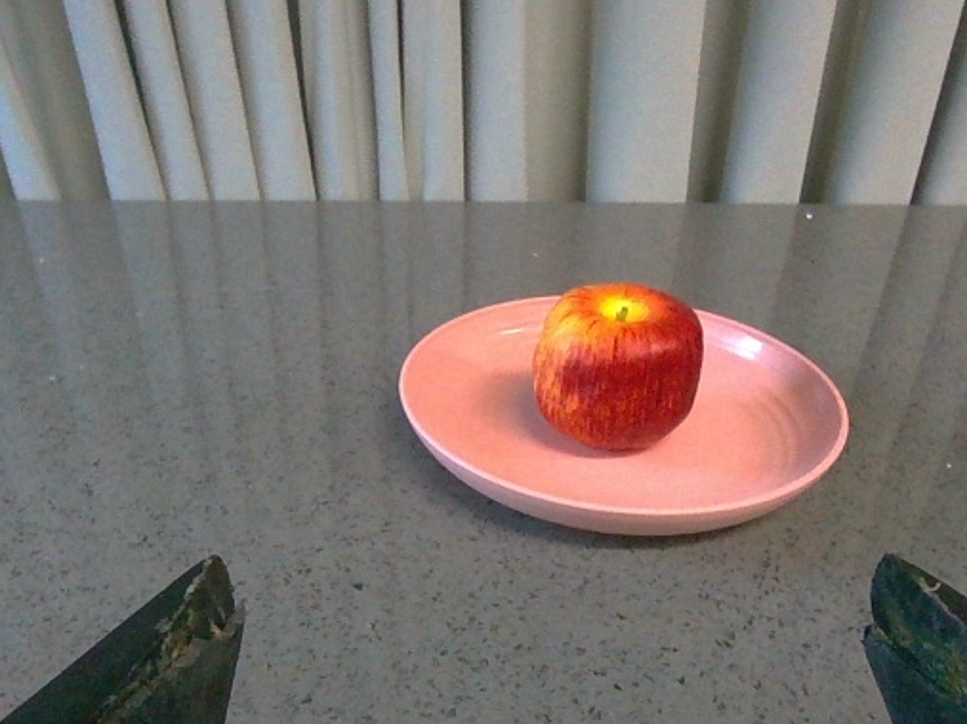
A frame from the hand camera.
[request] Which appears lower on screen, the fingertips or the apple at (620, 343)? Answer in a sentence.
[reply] In the picture, the fingertips appear lower than the apple at (620, 343).
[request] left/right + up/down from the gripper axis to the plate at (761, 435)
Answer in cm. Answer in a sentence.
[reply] To center the plate at (761, 435) on the tool axis, the gripper moves 12.2 cm right and 11.2 cm down.
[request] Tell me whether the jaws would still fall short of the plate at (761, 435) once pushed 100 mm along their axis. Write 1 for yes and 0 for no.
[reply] 1
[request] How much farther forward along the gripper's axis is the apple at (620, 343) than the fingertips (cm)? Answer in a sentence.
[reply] In the pointing direction, the distance still to close between the jaws and the apple at (620, 343) is 18.9 cm.
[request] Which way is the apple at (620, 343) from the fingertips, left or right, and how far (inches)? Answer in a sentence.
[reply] Compared with the fingertips, the apple at (620, 343) sits off to the side by 1.9 in right.
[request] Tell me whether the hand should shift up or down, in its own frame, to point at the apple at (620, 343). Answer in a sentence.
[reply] For pointing at the apple at (620, 343), the required vertical shift in gripper coordinates is down.
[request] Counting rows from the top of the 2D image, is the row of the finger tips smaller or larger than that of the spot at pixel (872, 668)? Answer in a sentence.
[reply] The row number is smaller for the finger tips.
